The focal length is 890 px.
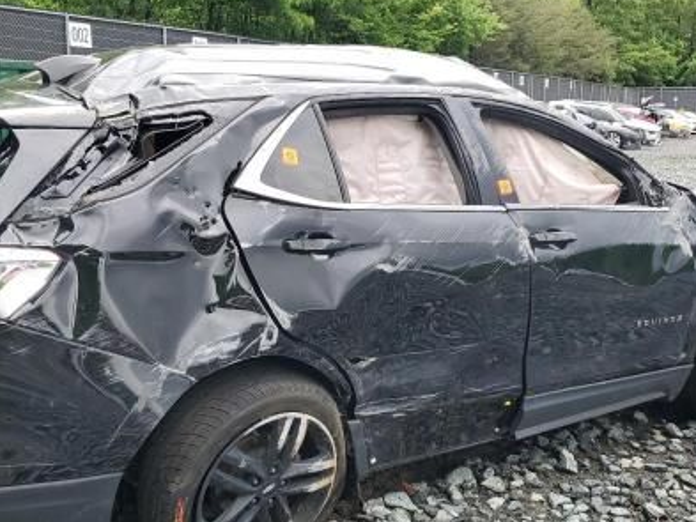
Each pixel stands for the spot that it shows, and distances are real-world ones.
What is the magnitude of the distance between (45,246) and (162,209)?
362 mm

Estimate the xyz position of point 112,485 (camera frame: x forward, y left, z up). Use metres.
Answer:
(2.59, 0.70, -0.67)

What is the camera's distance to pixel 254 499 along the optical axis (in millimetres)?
2880

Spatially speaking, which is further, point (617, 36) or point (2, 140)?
point (617, 36)

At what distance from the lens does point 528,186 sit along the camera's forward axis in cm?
374

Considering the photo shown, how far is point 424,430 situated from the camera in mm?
3295

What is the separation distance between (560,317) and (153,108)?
1.82 meters

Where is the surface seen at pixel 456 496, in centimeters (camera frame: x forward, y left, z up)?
(357, -44, -95)

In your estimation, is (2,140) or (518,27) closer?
(2,140)

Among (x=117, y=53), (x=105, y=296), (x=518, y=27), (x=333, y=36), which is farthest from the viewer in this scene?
(x=518, y=27)

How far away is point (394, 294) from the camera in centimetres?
310

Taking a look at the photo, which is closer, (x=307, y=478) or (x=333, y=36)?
(x=307, y=478)

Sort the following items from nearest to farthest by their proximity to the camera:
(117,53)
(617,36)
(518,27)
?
(117,53)
(518,27)
(617,36)

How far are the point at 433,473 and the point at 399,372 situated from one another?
816mm

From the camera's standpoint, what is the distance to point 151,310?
2.58 m

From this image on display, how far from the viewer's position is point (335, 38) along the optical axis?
1118 inches

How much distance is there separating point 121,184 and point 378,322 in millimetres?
990

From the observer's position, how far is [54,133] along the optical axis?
8.73 feet

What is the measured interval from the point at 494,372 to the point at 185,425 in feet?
4.32

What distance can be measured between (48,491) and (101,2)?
23.6 m

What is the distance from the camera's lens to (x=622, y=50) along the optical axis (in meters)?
68.1

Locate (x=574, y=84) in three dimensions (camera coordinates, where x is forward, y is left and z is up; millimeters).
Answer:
(50561, -12595, 9835)

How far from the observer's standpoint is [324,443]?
3.01m
